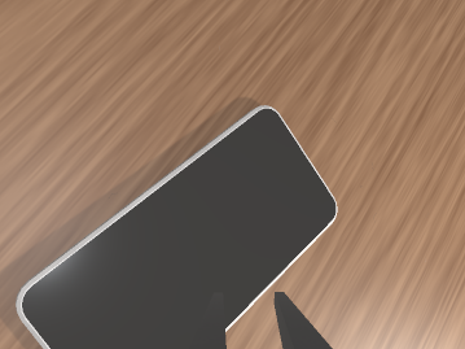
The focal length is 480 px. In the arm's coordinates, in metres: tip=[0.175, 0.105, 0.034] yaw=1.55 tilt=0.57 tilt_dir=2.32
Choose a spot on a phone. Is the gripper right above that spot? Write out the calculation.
Phone: at (178, 258)
Where the gripper would land: (155, 275)
Error right in the picture ≈ 0.011 m
Error up in the picture ≈ 0.007 m
Picture right, in the arm's axes = (cos(yaw), sin(yaw)) = (cos(1.55), sin(1.55)) = (0.021, 1.000)
Picture up, in the arm's axes = (-sin(yaw), cos(yaw)) = (-1.000, 0.021)
Move = error right * picture right + error up * picture up = 0.011 * (0.021, 1.000) + 0.007 * (-1.000, 0.021) = (-0.007, 0.011) m
Target = tip + move = (0.175, 0.105) + (-0.007, 0.011) = (0.168, 0.116) m
Distance to move = sqrt((-0.007)^2 + 0.011^2) = 0.013 m
Lined up (within 0.02 m)? 0.013 < 0.02, so yes
